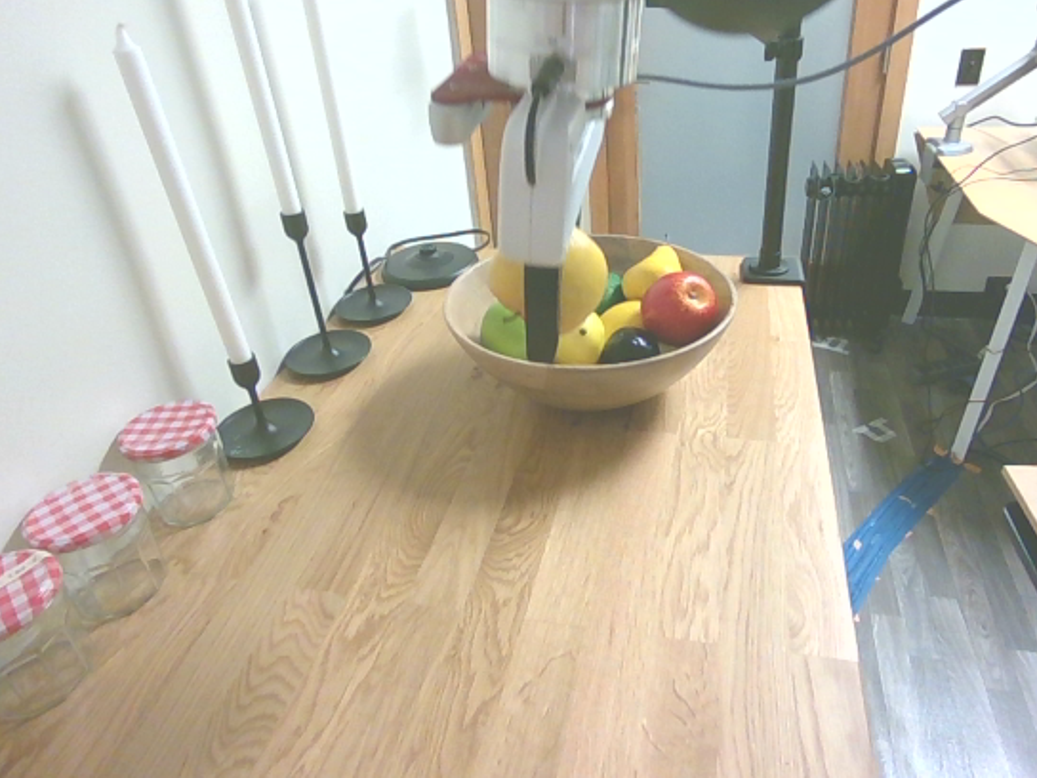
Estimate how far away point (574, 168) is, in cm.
41.0
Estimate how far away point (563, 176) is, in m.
0.38
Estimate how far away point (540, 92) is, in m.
0.36
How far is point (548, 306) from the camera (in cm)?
47.7
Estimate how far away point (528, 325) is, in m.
0.49
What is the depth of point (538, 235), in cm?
39.1
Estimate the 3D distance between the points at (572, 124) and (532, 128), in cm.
3.1
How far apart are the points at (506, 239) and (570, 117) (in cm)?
7.0
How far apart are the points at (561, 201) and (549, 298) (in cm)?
10.2
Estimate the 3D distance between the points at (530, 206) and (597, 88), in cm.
8.1
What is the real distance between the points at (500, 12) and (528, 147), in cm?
8.9
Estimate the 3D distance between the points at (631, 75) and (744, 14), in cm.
12.9
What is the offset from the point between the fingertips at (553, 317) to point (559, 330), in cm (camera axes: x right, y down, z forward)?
0.4, 0.9, -4.8
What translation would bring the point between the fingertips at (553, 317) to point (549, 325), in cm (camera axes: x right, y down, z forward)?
-0.3, 0.5, -5.0
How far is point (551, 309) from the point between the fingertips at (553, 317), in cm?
5.9
